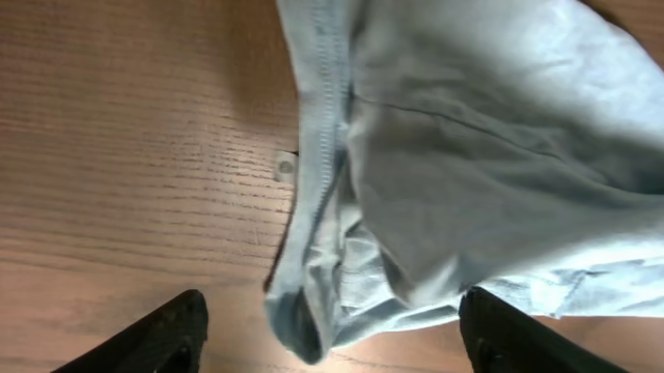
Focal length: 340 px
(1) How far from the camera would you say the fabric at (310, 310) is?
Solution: Somewhere near 199 millimeters.
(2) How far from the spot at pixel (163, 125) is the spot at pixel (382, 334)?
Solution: Just about 178 millimeters.
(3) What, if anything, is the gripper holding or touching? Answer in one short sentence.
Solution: The gripper has nothing gripped between its jaws, though its right finger may be touching the grey-blue fabric.
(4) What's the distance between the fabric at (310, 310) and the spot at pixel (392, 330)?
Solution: About 55 millimeters.
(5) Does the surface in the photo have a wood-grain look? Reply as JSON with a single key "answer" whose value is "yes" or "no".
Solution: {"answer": "yes"}
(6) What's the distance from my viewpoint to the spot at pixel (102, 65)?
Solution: It's about 140 millimeters away.
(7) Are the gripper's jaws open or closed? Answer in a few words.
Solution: Open, with a wide gap
